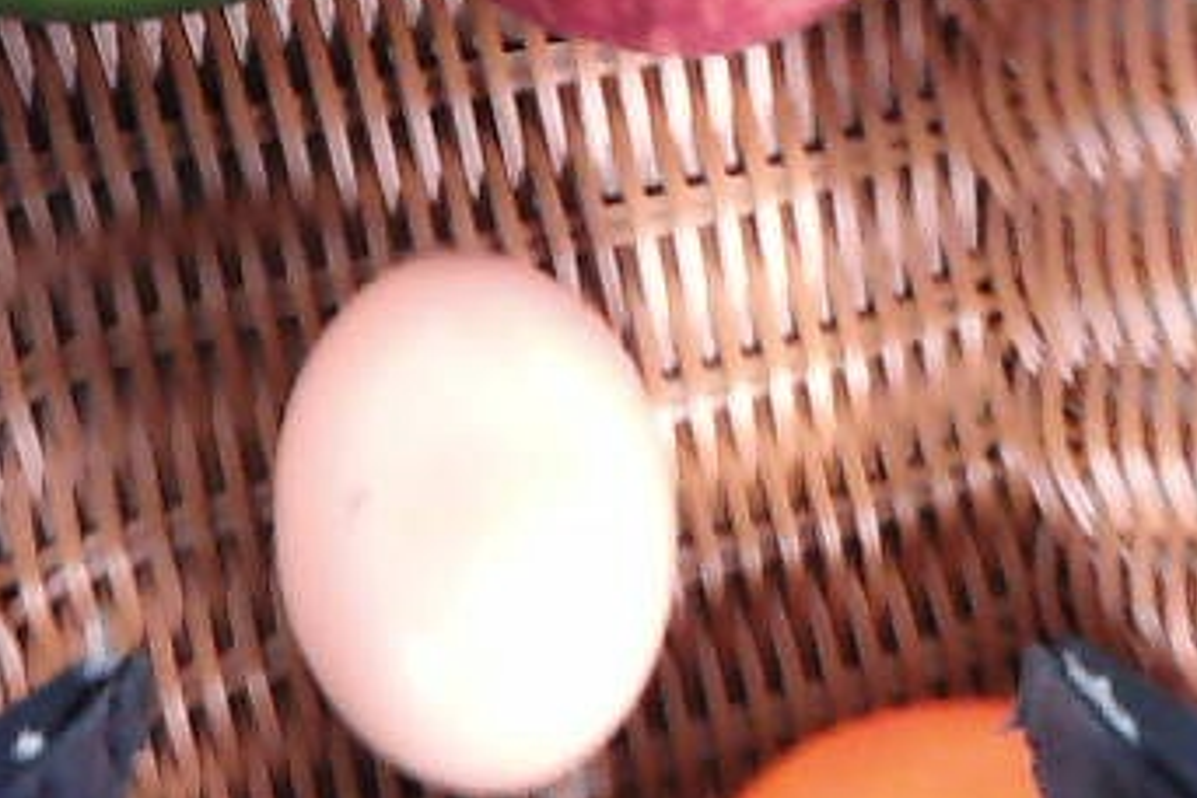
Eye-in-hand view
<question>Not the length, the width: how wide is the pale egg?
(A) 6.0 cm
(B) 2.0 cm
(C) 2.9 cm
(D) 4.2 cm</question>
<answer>(D) 4.2 cm</answer>
